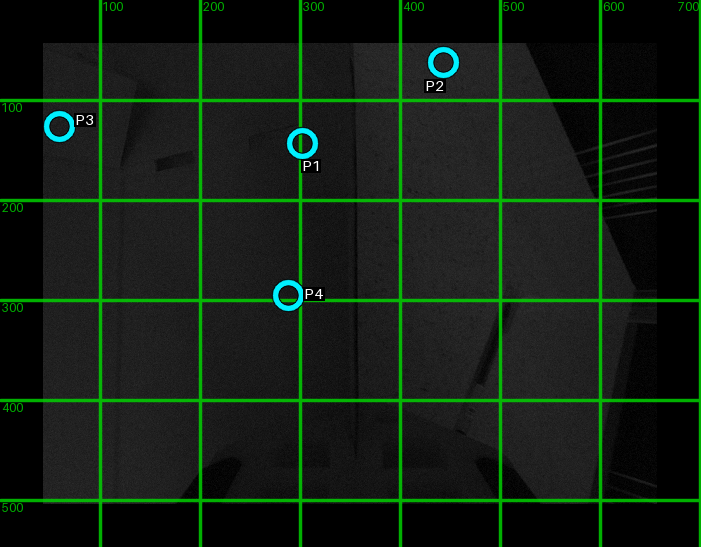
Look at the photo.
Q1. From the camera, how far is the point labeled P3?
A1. approximately 0.126 m

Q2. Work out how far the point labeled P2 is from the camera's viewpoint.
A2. approximately 0.288 m

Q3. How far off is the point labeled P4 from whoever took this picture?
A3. approximately 0.122 m

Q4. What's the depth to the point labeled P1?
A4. approximately 0.123 m

